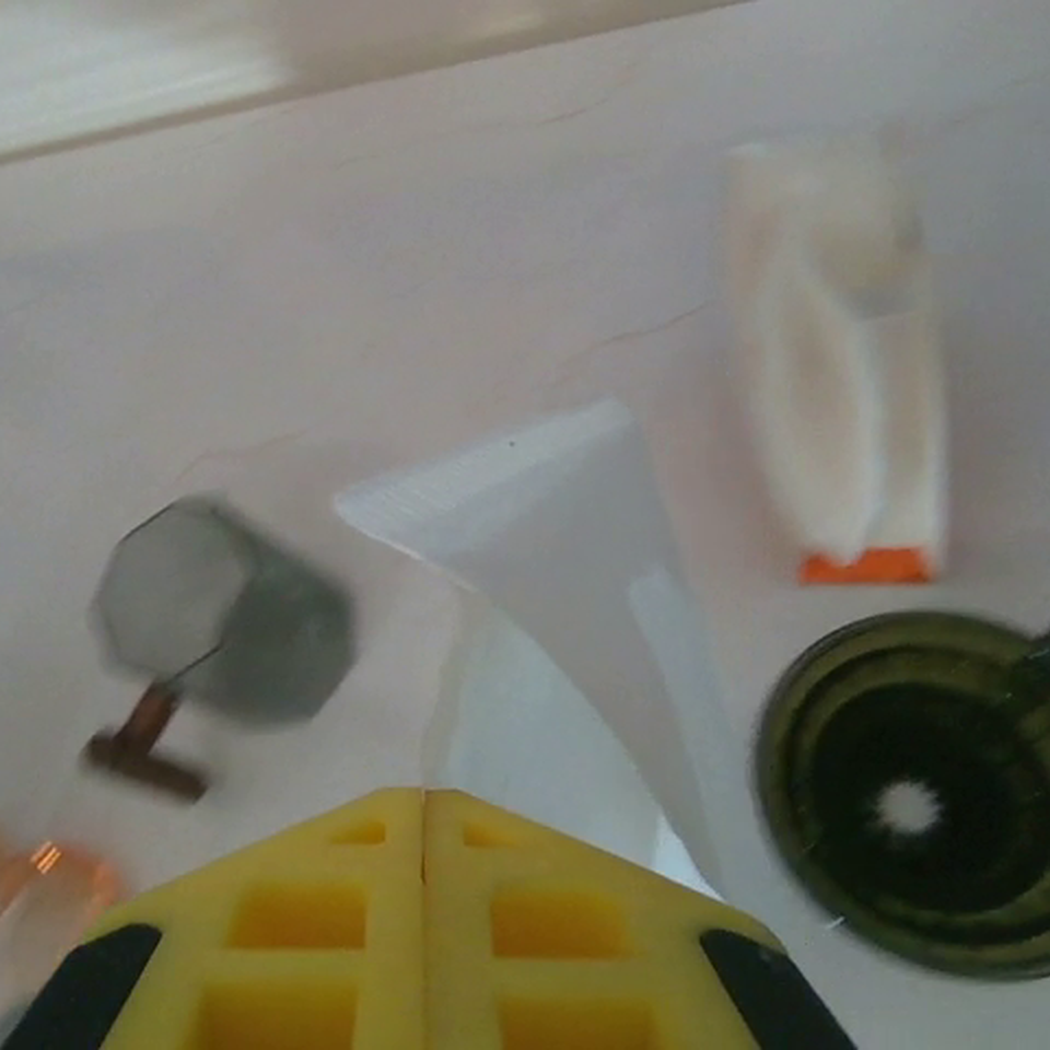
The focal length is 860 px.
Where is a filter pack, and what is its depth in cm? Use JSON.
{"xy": [830, 370], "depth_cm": 30.2}
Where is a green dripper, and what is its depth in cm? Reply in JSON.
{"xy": [919, 814], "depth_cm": 31.4}
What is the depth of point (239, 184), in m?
0.614
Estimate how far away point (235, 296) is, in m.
0.572
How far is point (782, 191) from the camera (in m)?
0.306
